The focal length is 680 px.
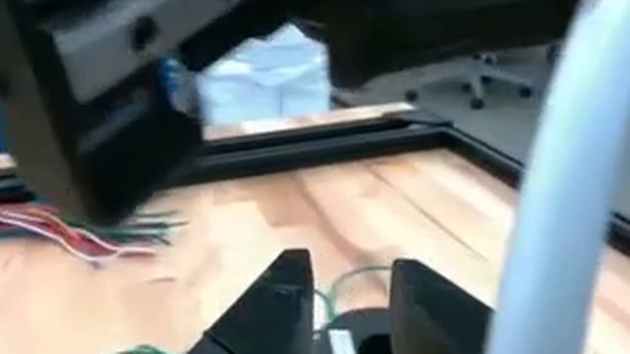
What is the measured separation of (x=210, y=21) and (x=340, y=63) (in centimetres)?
2.9

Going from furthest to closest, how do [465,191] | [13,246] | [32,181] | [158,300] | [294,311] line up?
1. [465,191]
2. [13,246]
3. [158,300]
4. [32,181]
5. [294,311]

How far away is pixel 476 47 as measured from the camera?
134 mm

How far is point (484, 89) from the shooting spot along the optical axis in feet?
12.616

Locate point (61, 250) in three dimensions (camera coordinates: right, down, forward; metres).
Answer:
(-0.202, 0.058, 0.532)

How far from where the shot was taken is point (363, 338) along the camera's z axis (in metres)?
0.341

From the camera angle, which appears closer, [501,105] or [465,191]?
[465,191]

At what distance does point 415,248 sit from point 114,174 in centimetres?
43.1

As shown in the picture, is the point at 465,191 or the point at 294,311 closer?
the point at 294,311

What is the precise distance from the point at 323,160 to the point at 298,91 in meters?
1.371

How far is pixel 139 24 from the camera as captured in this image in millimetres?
104

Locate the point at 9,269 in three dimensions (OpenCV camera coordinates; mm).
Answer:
(-232, 70, 506)

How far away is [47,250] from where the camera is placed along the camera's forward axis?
0.534 m

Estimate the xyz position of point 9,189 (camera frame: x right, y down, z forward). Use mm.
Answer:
(-273, 11, 595)

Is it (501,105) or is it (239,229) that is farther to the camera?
(501,105)

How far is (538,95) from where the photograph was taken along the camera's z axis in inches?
144.14

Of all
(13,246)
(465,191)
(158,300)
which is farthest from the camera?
(465,191)

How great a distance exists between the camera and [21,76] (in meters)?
0.091

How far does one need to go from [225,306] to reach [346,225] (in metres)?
0.149

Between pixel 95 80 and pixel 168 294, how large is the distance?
0.388 metres

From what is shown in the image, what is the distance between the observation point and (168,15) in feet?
0.356

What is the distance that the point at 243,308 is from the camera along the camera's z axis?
0.271ft

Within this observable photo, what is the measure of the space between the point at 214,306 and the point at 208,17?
0.358 meters
